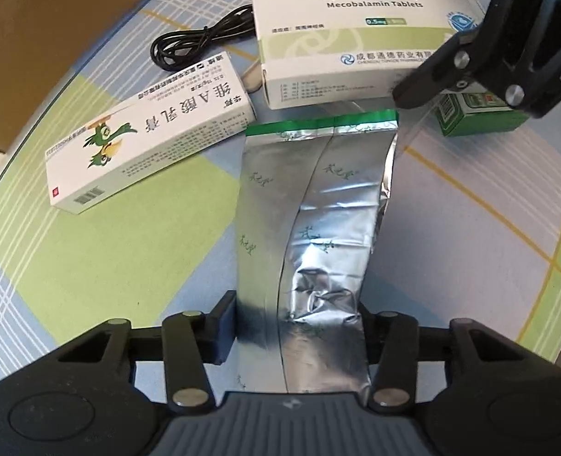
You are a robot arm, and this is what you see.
- the spot at column 24, row 135 depth value: 19.6 centimetres
- camera depth of the spot at column 272, row 397: 6.2 centimetres
- measured depth of the spot at column 31, row 216: 18.5 centimetres
- farther from viewpoint the spot at column 25, row 108 vs the spot at column 281, row 302: the spot at column 25, row 108
- the spot at column 332, row 238 distance from viewpoint: 10.8 centimetres
- Euclidean the spot at column 24, row 135–the spot at column 272, row 397: 25.4 centimetres
- Distance (the spot at column 433, row 171, the spot at column 332, row 238): 10.5 centimetres
